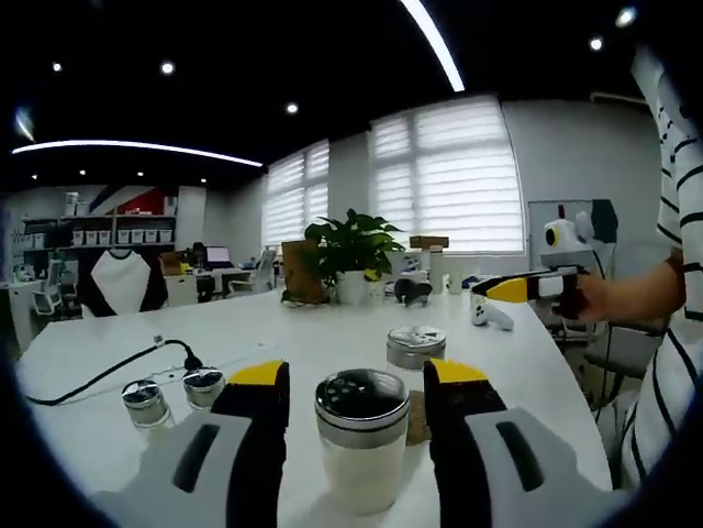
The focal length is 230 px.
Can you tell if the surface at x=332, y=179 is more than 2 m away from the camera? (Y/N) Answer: Y
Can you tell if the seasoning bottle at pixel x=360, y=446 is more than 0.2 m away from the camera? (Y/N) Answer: N
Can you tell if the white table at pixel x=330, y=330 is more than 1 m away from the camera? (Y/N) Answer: N
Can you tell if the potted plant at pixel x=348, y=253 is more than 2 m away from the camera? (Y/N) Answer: N
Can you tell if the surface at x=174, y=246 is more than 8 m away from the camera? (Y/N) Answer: N
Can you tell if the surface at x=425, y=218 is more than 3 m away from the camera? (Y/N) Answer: N
